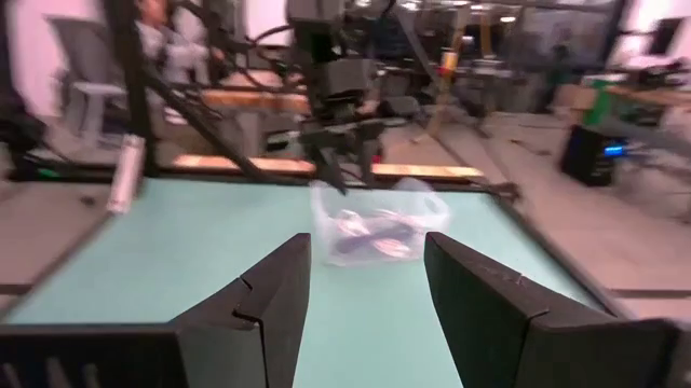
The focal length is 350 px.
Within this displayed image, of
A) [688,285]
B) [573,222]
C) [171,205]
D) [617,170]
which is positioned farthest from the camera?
[617,170]

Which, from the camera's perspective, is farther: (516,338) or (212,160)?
(212,160)

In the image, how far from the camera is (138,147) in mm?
649

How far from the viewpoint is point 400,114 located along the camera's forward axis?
0.410m

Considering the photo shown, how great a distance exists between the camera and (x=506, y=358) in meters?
0.066

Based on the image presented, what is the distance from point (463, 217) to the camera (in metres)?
0.612

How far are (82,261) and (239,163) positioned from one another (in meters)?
0.304

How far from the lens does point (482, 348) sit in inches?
2.96

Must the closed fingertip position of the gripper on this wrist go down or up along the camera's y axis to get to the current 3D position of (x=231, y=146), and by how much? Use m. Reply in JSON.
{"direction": "up", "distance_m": 0.107}

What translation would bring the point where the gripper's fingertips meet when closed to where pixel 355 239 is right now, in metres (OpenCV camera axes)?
(0.008, 0.046, 0.369)

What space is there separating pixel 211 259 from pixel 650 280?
2204mm

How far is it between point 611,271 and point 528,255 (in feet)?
5.739

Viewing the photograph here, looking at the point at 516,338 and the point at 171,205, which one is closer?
the point at 516,338

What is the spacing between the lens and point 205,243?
49.9 cm

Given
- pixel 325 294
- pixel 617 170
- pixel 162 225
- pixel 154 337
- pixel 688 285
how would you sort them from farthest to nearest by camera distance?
pixel 617 170 > pixel 688 285 > pixel 162 225 > pixel 325 294 > pixel 154 337

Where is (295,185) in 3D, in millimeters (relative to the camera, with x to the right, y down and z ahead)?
(-89, -12, 672)

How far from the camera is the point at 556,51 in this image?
12.089 feet

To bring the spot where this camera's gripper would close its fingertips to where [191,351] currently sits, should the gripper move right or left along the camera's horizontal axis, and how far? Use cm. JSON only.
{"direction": "left", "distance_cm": 2.6}

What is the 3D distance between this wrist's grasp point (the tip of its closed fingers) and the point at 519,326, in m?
0.052

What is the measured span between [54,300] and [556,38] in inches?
175.40

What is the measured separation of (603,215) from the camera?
7.714ft

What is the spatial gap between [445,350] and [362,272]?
0.144 metres

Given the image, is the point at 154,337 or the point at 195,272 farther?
the point at 195,272

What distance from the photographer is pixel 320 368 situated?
33.5cm

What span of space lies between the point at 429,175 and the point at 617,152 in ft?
9.639

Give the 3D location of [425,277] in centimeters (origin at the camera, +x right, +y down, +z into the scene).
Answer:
(11.0, 11.3, 46.4)

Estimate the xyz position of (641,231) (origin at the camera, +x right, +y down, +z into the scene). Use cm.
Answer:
(189.1, 24.8, 220.0)
